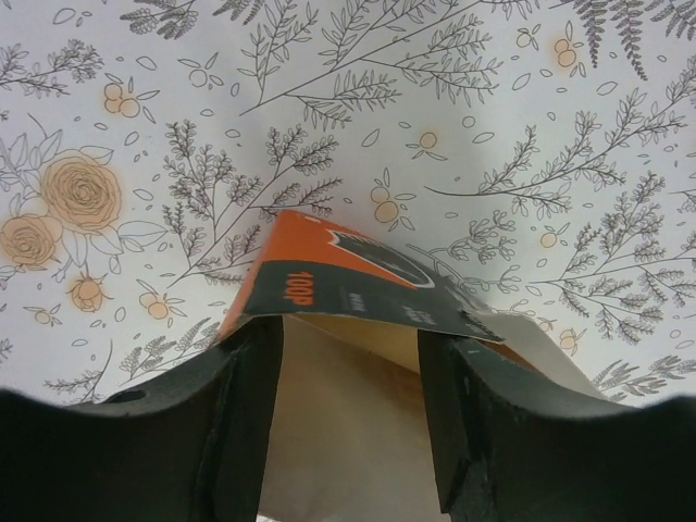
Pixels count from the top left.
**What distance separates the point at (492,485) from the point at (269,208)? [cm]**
about 17.8 cm

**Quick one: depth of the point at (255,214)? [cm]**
about 22.5 cm

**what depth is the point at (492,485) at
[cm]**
about 7.4 cm

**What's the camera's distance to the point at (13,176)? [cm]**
about 21.1 cm

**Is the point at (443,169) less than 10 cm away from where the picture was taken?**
no

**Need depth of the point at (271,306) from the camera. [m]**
about 0.112 m

